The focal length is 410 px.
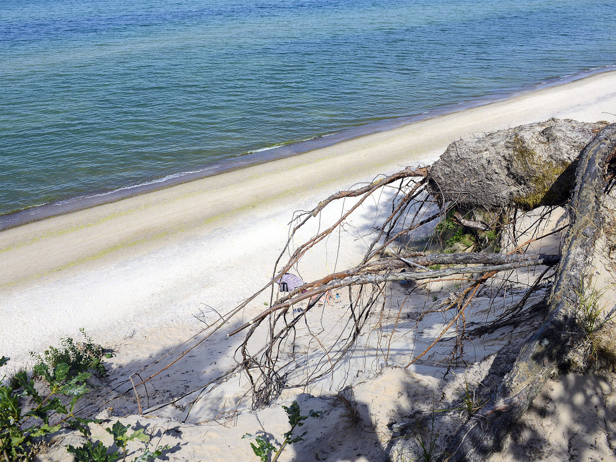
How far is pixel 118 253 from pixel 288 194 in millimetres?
5028

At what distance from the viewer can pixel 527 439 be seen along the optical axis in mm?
2515

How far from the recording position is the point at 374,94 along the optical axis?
22292 mm

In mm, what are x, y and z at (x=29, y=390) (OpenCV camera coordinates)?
(-2145, 1225, 3117)

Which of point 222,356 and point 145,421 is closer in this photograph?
point 145,421

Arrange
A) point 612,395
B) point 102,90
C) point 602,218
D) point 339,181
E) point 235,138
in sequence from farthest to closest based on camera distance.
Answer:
point 102,90 → point 235,138 → point 339,181 → point 602,218 → point 612,395

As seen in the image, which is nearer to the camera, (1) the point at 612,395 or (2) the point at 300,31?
(1) the point at 612,395

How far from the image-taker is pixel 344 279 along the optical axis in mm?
2828

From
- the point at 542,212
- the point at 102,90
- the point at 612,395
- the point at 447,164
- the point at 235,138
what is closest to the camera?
the point at 612,395

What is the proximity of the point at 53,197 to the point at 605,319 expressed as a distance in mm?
14891

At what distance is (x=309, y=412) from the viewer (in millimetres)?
3571

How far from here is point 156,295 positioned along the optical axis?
8301 millimetres

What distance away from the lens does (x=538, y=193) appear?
3.97 metres

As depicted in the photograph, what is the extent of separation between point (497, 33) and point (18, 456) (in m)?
42.8

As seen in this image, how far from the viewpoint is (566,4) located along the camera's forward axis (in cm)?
5226

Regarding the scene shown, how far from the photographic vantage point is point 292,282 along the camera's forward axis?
8043 mm

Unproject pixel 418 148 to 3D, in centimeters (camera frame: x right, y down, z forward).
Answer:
(410, -307, 1525)

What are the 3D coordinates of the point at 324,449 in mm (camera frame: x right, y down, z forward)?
(128, 1690, 3173)

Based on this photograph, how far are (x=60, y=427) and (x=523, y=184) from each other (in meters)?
4.67

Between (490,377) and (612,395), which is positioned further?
(490,377)

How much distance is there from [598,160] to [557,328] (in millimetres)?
1624

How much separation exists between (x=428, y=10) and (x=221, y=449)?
57.4 meters

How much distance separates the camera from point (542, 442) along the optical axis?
8.21 ft
